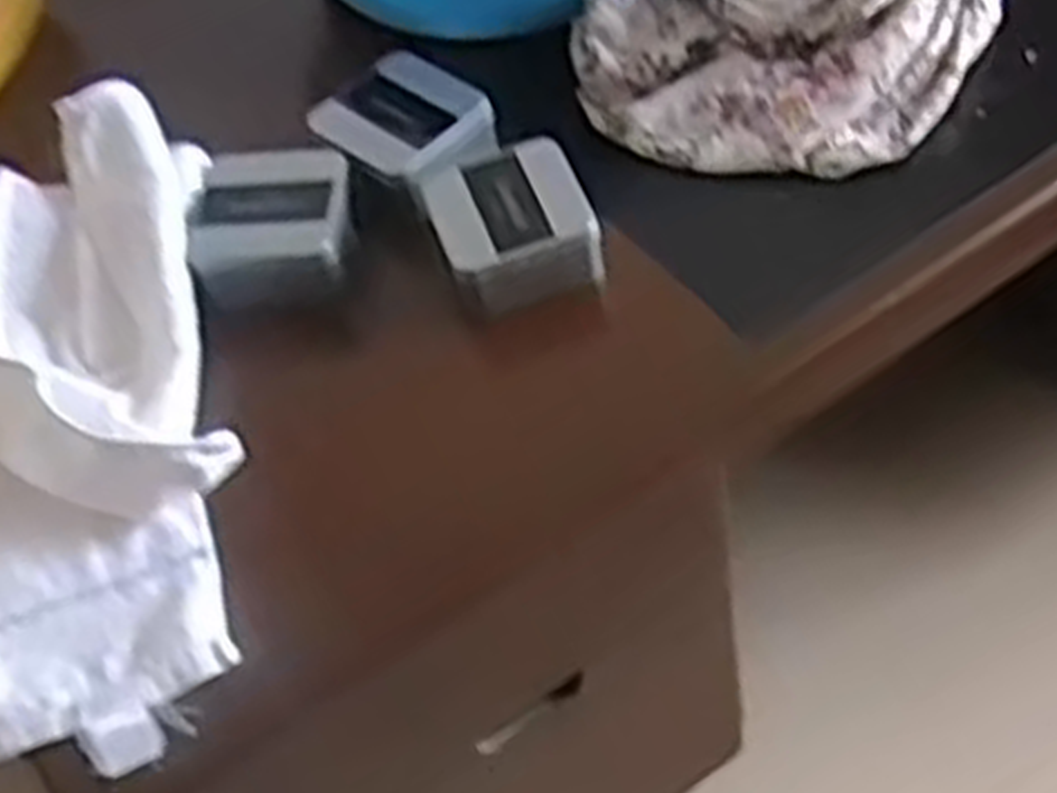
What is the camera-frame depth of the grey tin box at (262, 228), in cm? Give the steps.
Edge pixels: (189, 230), (354, 231)
Physical size across the view ≈ 9.9 cm
Size in pixels = √((354 - 189)² + (231 - 230)²) = 165 px
Focal length ≈ 1440 px
Depth = focal length × physical size / size in pixels = 1440 × 9.9 / 165 = 86.4 cm
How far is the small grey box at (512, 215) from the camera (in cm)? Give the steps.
Edge pixels: (491, 154), (543, 299)
Physical size across the view ≈ 9.1 cm
Size in pixels = √((543 - 491)² + (299 - 154)²) = 154 px
Depth = focal length × physical size / size in pixels = 1440 × 9.1 / 154 = 85.1 cm
